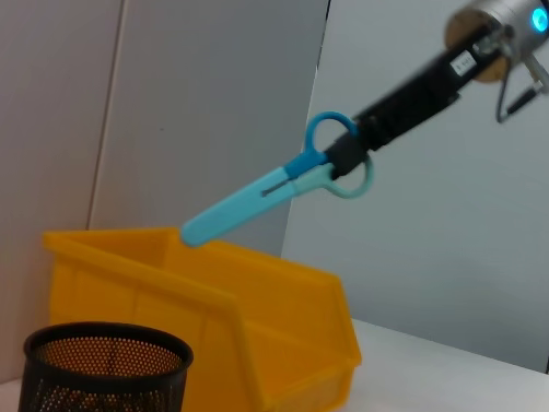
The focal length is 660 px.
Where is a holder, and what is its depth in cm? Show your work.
Location: (100, 399)
Opposite edges: (21, 388), (182, 404)
Span in the image = √((182 − 21)² + (404 − 388)²) = 162 px
Physical span ≈ 7.7 cm
Depth = focal length × physical span / span in the image = 660 × 7.7 / 162 = 31.4 cm
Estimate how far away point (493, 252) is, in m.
0.93
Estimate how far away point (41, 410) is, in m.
0.32
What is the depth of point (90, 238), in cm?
53.4
